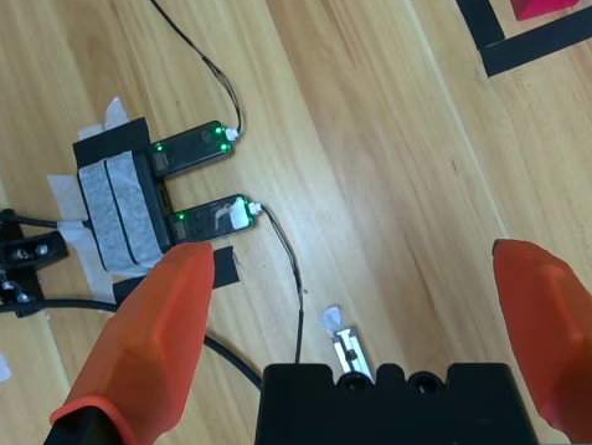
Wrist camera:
Need the closer of pixel (550, 393) and pixel (260, 290) to the camera. pixel (550, 393)
How far is pixel (313, 175) away from pixel (428, 357)? (Unit: cm) Leave out the unit. 14.2
Is the camera more than 16 centimeters away from pixel (313, 175)? Write 1 for yes and 0 for no. 1
